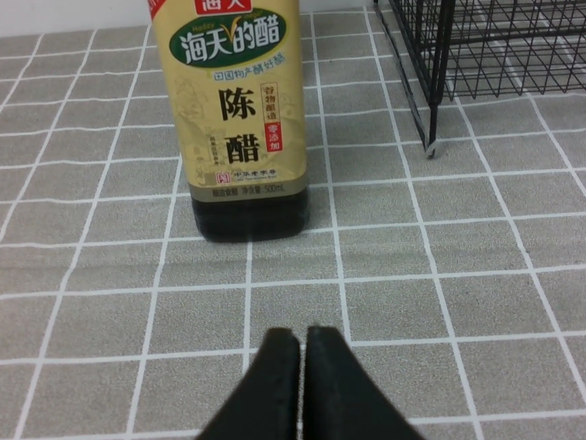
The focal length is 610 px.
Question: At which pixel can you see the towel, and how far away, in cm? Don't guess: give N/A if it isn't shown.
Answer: N/A

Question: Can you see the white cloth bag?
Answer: Nope

